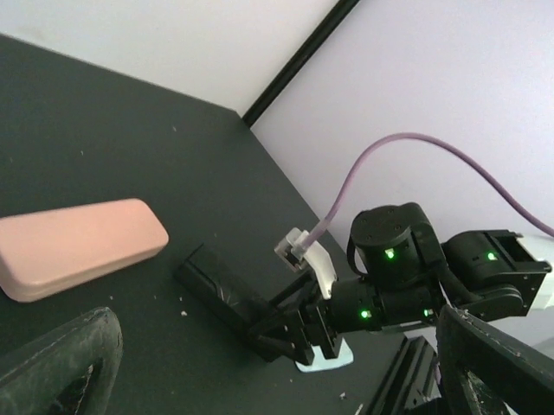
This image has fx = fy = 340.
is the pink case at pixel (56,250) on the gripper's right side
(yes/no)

no

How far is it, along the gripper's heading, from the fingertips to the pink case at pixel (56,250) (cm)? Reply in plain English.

The approach-axis offset between the TCP and the pink case at pixel (56,250) is 16.7 cm.

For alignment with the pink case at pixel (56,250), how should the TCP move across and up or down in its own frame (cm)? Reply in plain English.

The alignment correction needed for the pink case at pixel (56,250) in the gripper's own frame is 19.0 cm to the left and 8.2 cm down.

